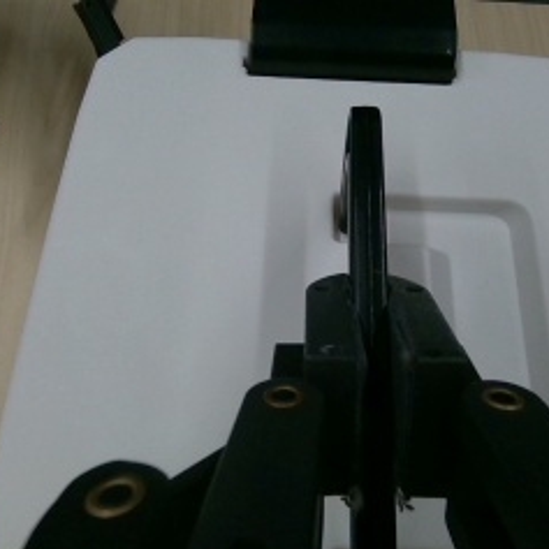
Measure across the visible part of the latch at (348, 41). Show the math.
Actual span ≈ 6.2 cm
Endpoints: (249, 41), (457, 41)
Span in pixels = 457 - 249 = 208 px
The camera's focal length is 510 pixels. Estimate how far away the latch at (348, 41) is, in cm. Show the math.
Distance from the camera = focal length × actual span / span in pixels = 510 × 6.2 / 208 = 15.2 cm
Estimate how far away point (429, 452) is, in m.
0.073
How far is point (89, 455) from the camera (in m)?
0.099
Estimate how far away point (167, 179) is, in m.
0.137
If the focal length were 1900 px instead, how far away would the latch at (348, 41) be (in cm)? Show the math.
Distance from the camera = focal length × actual span / span in pixels = 1900 × 6.2 / 208 = 56.6 cm
